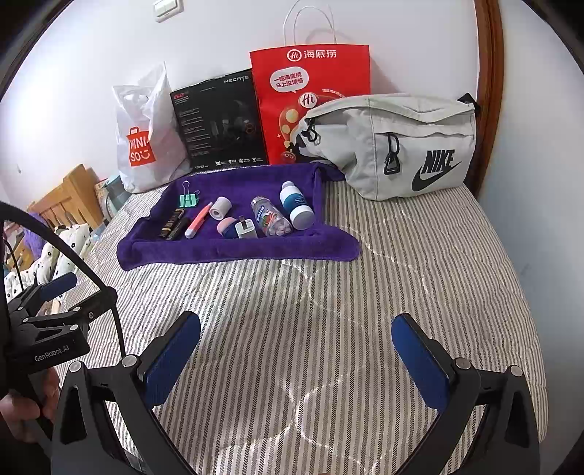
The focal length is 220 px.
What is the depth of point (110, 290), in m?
0.139
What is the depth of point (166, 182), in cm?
50.6
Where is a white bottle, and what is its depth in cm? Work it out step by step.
Location: (292, 200)
Edges: (285, 210), (306, 200)
Span in the image = √((306 − 285)² + (210 − 200)²) = 23 px
Real span ≈ 3.4 cm
Distance = focal length × real span / span in the image = 220 × 3.4 / 23 = 32.5 cm
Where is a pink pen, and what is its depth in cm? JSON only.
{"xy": [197, 221], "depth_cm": 36.4}
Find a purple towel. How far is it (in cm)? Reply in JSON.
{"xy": [321, 241], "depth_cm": 27.6}
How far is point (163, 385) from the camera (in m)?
0.066
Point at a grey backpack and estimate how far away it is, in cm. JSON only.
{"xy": [392, 145], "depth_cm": 29.6}
